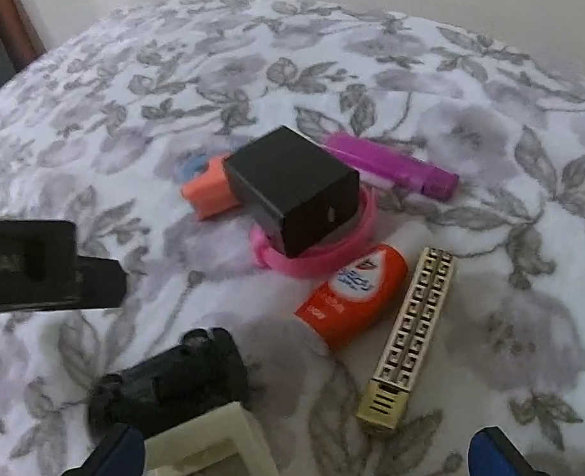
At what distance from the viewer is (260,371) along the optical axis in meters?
0.158

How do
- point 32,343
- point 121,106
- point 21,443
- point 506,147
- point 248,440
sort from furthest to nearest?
point 121,106 > point 506,147 > point 32,343 > point 21,443 > point 248,440

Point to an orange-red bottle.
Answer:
(351, 297)

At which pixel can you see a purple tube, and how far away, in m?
[392,166], 0.209 m

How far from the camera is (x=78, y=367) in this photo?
17.2cm

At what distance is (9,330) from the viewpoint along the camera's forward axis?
19.5 centimetres

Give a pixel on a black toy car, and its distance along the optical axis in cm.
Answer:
[168,388], 13.4 cm

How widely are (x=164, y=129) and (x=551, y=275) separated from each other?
0.273 m

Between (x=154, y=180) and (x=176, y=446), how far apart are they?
0.177 meters

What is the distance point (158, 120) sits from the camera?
0.966 feet

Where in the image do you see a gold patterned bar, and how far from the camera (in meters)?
(415, 347), 0.135 meters

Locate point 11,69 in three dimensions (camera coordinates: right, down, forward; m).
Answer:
(-1.064, -0.711, 1.131)

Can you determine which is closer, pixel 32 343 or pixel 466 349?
pixel 466 349

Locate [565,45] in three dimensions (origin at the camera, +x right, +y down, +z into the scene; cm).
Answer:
(26.1, -20.7, 28.5)

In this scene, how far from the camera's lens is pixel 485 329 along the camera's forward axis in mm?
153

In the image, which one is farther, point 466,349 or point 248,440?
point 466,349

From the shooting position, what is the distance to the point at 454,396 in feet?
0.455

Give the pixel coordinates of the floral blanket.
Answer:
(456,74)

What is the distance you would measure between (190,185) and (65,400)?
0.427 feet

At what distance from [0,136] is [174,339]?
0.416 m

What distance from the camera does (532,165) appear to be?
208 millimetres

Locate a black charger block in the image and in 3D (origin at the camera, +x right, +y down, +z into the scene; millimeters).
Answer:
(296,190), at (2, -19, 156)

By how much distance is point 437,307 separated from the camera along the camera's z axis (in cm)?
14.3
